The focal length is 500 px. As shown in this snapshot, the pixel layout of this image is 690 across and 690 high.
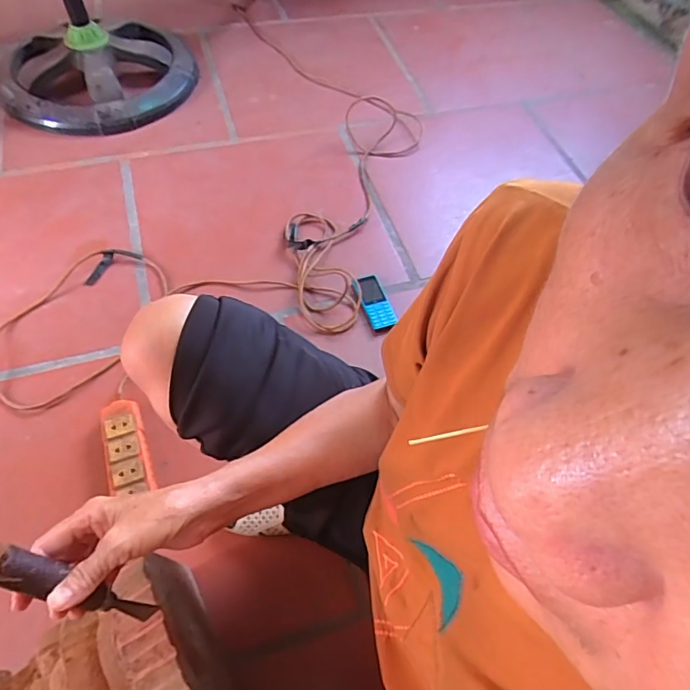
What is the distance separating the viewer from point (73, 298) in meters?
0.937

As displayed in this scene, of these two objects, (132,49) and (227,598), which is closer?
(227,598)

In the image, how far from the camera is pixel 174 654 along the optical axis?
18.24 inches

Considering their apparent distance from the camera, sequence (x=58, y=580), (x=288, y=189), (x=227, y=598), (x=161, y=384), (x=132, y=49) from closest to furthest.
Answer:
(x=58, y=580) < (x=161, y=384) < (x=227, y=598) < (x=288, y=189) < (x=132, y=49)

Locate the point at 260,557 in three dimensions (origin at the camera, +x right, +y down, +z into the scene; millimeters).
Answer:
(-123, 307, 720)

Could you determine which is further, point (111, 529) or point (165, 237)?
point (165, 237)

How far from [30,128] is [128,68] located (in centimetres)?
28.9

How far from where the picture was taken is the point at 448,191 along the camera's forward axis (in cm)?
115.3

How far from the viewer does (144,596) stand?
48.6cm

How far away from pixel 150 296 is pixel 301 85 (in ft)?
2.573

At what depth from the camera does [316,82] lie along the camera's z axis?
1.366 m

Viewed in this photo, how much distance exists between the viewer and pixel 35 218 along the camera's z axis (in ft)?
3.401

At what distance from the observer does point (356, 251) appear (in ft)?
3.402

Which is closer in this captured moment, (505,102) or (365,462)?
(365,462)

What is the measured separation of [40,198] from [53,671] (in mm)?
940

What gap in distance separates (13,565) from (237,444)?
18.3 centimetres

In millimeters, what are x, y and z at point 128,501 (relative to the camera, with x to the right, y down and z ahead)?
(-169, 122, 389)

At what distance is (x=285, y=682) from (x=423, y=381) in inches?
21.39

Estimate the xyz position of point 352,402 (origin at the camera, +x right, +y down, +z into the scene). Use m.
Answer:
(0.007, 0.055, 0.474)

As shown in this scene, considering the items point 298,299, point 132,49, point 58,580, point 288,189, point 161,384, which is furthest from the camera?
point 132,49

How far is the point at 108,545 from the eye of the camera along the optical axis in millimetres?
367

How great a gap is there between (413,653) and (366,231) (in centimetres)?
83.9

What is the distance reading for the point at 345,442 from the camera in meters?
0.453
